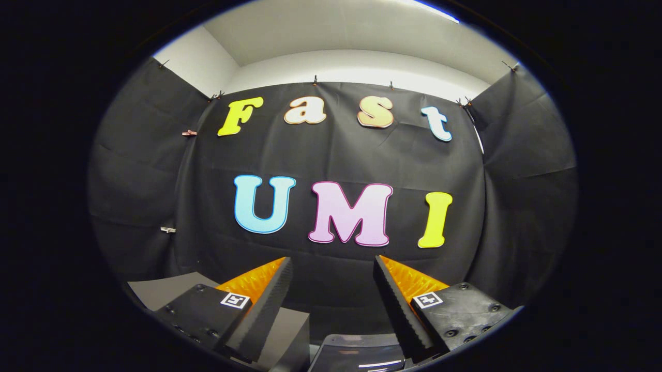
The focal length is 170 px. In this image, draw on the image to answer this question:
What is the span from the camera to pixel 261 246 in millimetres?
744

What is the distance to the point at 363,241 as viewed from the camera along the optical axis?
0.729 m

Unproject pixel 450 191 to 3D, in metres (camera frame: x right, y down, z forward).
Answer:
(0.601, -0.009, 0.745)

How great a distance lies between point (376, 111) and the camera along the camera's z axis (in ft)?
2.699

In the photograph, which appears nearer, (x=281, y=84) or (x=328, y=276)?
(x=328, y=276)

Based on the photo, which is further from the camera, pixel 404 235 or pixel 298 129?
pixel 298 129

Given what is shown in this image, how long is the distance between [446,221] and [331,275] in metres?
0.649

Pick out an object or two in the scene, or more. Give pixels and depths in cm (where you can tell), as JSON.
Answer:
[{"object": "black cloth wall", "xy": [341, 171], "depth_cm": 78.7}, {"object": "washing machine", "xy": [357, 354]}]

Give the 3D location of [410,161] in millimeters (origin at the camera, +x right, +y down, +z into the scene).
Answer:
(375, -180, 775)

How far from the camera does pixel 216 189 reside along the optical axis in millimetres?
775

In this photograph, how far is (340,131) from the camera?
809 millimetres

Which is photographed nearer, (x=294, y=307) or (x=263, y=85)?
(x=294, y=307)

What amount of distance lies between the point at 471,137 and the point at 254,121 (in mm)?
1385

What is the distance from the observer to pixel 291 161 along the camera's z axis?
2.636ft

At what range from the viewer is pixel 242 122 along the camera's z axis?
0.821 m

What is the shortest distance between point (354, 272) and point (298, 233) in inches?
13.32

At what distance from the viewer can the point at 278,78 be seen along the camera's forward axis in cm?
88.4

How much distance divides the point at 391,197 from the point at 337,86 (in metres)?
0.828
